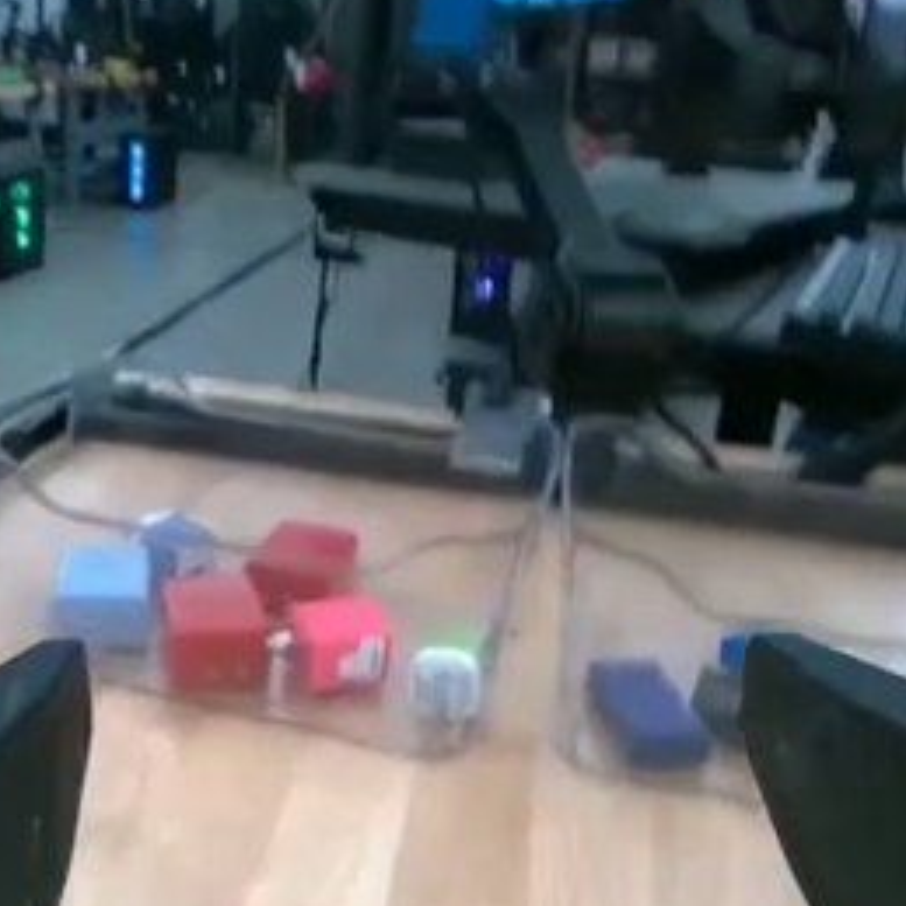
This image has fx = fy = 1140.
To grasp the blue block near column 99, row 610, the gripper must open about 4.2 centimeters.
The true width of the red block near column 215, row 610 is 4.4 centimeters.
The range from the camera to the blue block near column 99, row 610 is 49.3 centimeters.
The camera's distance to the red block near column 215, row 610 comes out to 49.6 centimeters.
The straight-line distance between the blue block near column 99, row 610 and the red block near column 215, row 610 is 5.0 centimeters.
